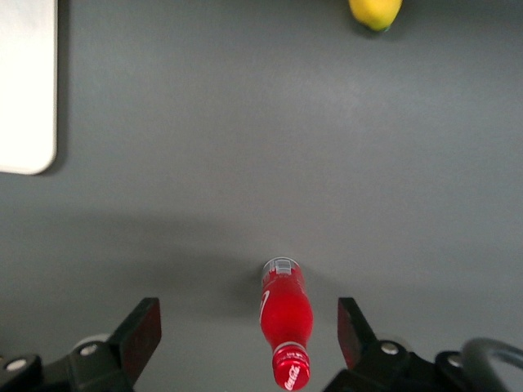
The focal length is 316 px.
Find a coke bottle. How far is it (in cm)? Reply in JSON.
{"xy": [285, 327], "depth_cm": 26.9}
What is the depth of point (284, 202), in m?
0.39
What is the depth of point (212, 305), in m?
0.41
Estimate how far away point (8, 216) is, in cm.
39.3
